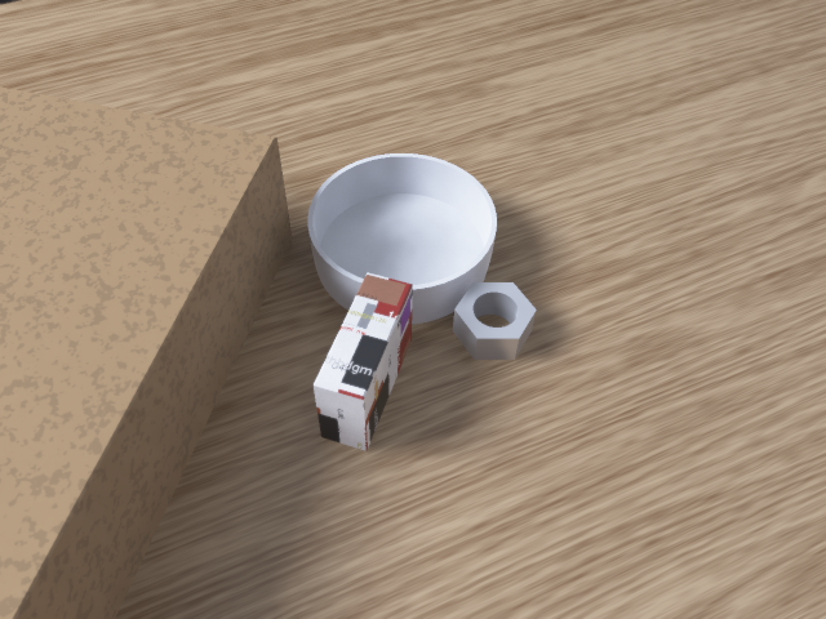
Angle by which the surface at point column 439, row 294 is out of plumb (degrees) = 2
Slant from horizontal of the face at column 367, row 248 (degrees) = 0
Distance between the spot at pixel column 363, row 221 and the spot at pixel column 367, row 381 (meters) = 0.129
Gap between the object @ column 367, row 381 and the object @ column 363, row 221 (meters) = 0.004
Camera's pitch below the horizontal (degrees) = 52
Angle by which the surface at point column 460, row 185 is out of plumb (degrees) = 2
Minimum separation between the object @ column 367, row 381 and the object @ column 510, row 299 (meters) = 0.020
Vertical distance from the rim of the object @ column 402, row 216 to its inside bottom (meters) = 0.025
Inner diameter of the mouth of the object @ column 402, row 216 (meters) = 0.085
